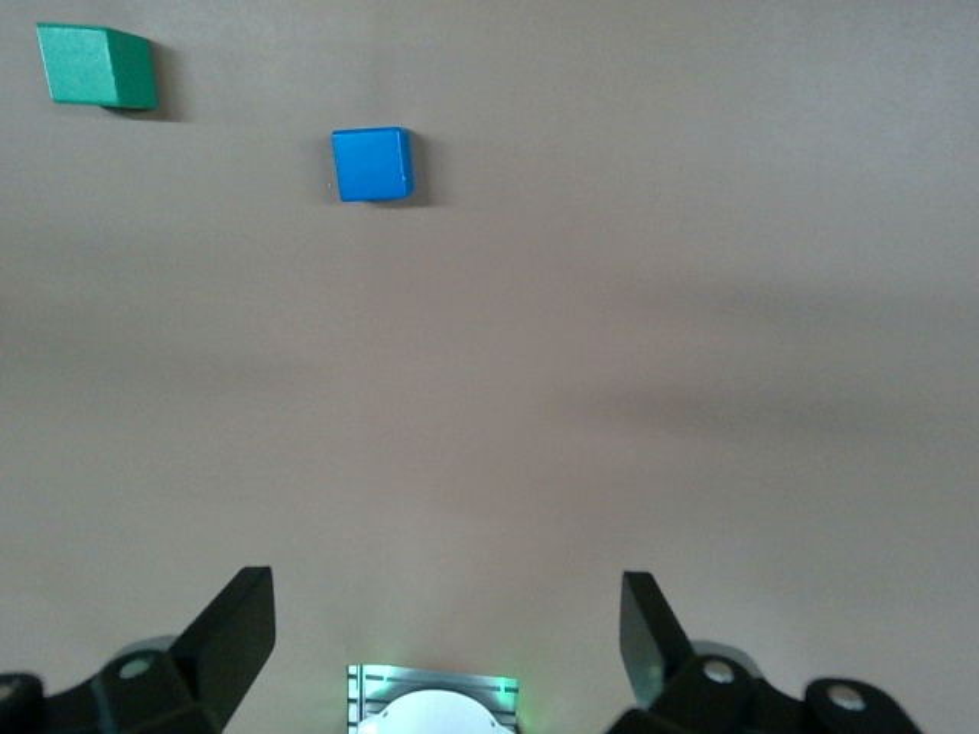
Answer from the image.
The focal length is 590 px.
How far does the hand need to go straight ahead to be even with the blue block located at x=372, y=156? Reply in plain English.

Around 11.3in to go.

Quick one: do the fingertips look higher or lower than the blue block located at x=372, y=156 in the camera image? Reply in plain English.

The fingertips are lower in the camera image.

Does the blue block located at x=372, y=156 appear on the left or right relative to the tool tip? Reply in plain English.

I'd say left.

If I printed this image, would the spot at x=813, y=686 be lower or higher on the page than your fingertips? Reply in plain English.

The spot at x=813, y=686 is lower in the image.

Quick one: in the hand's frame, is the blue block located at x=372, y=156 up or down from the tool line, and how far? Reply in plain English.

Should be 7.2in up.

